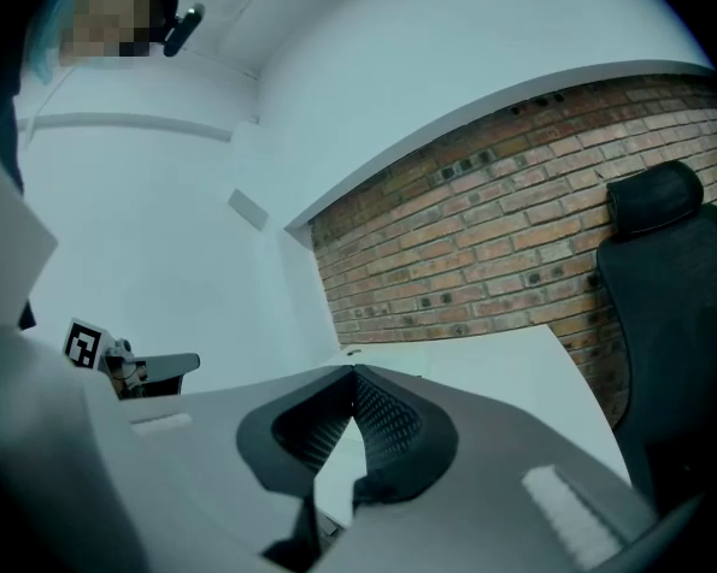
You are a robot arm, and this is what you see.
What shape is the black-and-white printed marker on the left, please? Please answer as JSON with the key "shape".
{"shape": "square"}
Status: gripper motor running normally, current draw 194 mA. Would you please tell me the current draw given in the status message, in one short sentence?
The reported current draw is 194 mA.
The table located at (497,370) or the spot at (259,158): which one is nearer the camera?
I'd say the table located at (497,370).
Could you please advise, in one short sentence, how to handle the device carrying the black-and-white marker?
Please handle it gently and avoid covering or scratching the printed marker.
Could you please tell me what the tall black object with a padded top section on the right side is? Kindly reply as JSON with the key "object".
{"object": "office chair"}
